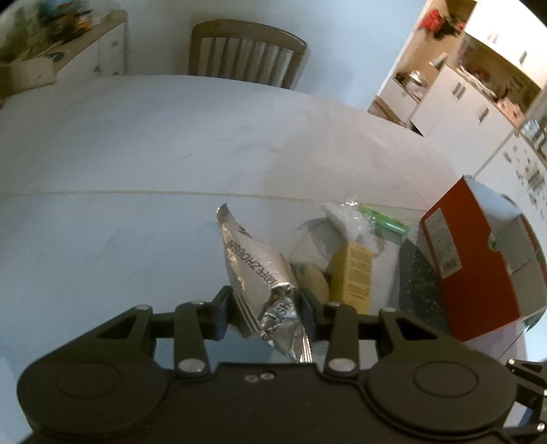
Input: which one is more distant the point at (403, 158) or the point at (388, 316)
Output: the point at (403, 158)
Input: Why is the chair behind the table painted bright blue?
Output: The chair isn't bright blue; it is a brownish grey colour.
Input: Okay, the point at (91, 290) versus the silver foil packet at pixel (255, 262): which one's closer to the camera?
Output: the silver foil packet at pixel (255, 262)
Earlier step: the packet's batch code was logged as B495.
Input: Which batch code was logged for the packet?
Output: B495
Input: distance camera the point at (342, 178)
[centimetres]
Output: 33.8 cm
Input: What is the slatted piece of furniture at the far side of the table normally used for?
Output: sitting on
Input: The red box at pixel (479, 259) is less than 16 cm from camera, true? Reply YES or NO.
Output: NO
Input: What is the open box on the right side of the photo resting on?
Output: the table
